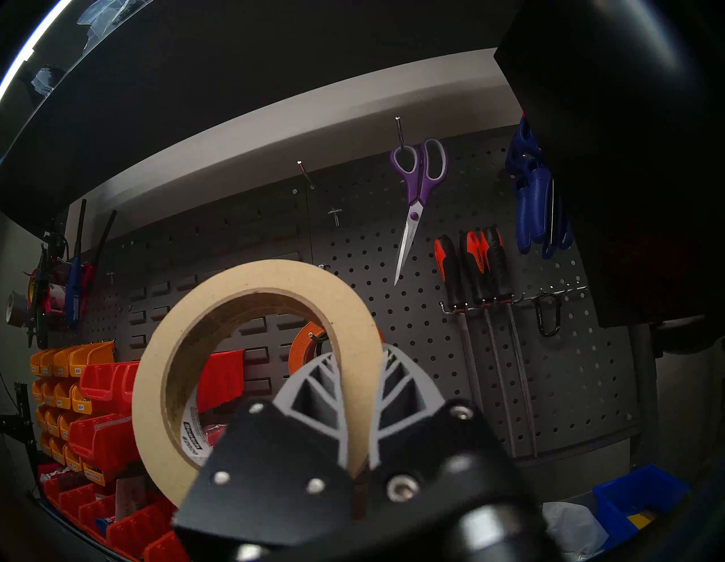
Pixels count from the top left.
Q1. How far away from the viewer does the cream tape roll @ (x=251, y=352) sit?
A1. 0.449 meters

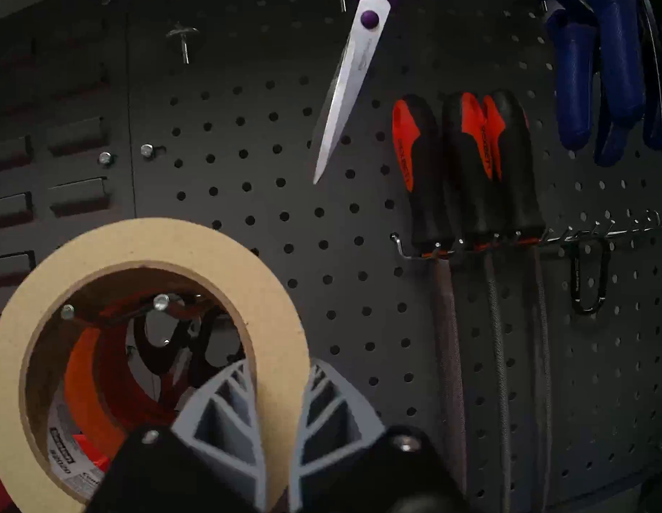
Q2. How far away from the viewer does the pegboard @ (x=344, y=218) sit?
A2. 0.256 meters

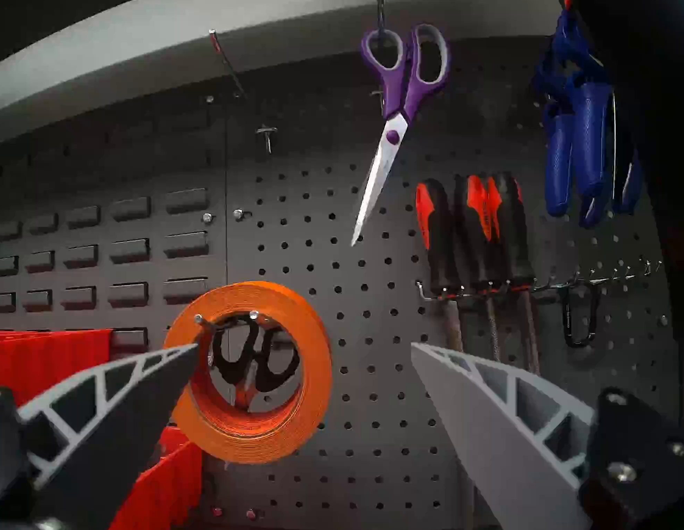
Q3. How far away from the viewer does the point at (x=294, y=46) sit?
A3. 0.508 meters

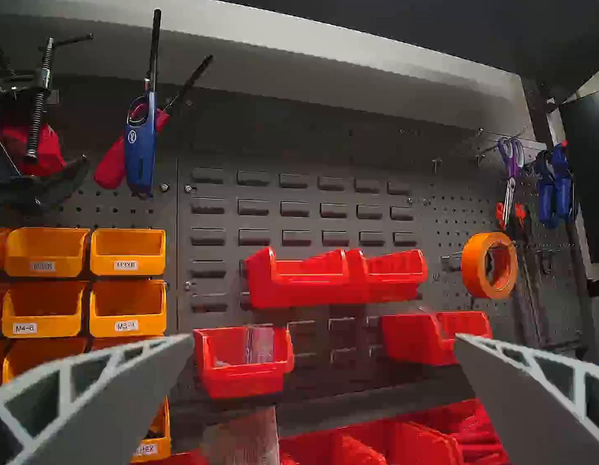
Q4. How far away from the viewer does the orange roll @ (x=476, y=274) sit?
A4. 0.659 meters

